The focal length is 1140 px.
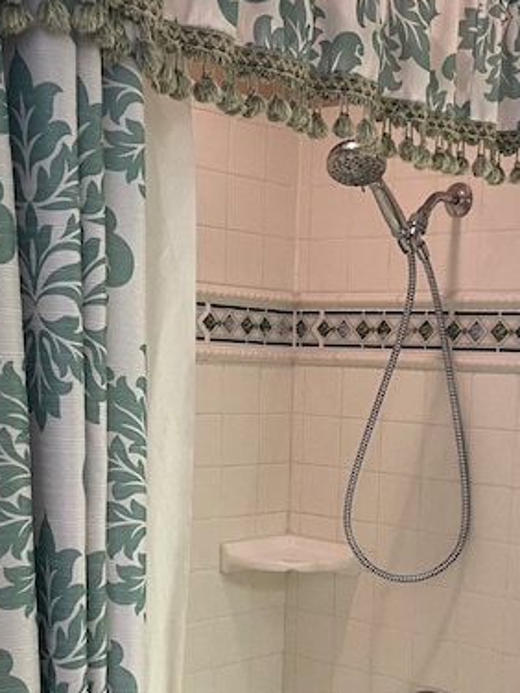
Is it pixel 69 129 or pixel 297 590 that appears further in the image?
pixel 297 590

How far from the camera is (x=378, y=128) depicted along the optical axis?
1429mm

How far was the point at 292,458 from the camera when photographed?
2644 mm

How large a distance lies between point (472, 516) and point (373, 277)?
0.57m

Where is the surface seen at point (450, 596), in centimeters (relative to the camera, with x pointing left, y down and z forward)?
(-40, 52, 233)

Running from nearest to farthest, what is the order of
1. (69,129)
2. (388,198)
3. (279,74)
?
1. (69,129)
2. (279,74)
3. (388,198)

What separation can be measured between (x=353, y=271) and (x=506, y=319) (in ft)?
1.36

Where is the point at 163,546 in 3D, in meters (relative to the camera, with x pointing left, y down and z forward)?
(0.10, 0.22, 1.22)

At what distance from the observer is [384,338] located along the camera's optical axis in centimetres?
248

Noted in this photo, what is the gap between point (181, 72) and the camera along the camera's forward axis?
1.19 meters

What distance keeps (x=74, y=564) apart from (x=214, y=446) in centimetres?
144

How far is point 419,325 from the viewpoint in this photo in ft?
7.93

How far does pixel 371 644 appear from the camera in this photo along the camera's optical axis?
2464mm

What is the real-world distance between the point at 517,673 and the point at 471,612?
0.16m

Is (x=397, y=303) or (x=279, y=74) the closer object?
(x=279, y=74)

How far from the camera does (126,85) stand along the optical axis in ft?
3.72

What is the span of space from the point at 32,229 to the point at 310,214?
1.64m

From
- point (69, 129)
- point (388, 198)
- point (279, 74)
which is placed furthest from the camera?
point (388, 198)

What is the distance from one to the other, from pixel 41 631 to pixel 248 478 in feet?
4.97

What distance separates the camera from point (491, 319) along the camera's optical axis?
2301 millimetres

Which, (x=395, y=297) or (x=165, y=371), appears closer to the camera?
(x=165, y=371)

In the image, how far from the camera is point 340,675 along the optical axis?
2.52m

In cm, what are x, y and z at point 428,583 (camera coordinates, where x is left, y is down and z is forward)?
(-36, 50, 237)
